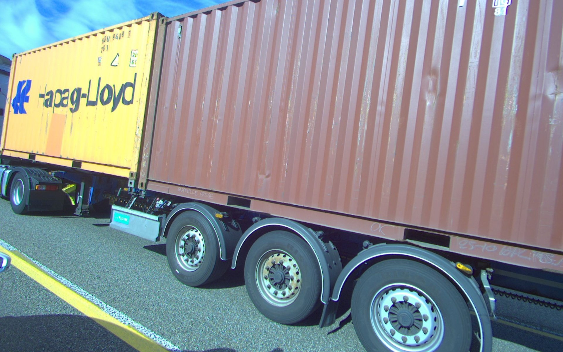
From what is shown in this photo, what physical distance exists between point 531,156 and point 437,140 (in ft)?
2.08

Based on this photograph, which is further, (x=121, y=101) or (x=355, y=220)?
(x=121, y=101)

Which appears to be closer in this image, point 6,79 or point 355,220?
point 355,220

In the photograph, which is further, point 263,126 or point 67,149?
point 67,149

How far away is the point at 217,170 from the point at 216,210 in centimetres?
50

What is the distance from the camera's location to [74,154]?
5.61 m

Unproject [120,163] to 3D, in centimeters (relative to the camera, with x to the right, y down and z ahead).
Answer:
(-269, -33, 479)

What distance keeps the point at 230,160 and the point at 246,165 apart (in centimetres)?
26

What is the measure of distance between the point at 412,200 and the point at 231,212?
2.24 meters

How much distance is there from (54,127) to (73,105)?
0.76 m

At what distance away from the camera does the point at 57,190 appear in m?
6.57

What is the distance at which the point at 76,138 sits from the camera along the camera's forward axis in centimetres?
562

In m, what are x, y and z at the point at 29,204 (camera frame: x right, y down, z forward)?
(-5.60, 0.45, 6.40)

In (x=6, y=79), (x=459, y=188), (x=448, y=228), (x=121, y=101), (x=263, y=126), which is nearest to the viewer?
(x=459, y=188)

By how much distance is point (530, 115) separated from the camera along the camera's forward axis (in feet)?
7.02

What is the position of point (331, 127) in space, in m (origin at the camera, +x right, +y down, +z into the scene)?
(0.50, -0.55, 2.96)

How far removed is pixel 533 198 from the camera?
2.12 metres

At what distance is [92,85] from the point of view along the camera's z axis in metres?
5.37

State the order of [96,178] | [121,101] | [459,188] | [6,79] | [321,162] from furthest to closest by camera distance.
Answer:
1. [6,79]
2. [96,178]
3. [121,101]
4. [321,162]
5. [459,188]

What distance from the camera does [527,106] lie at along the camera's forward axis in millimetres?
2153

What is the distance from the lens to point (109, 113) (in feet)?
16.6

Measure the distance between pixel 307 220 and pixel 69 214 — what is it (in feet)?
23.8

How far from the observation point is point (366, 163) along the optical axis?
8.97 ft
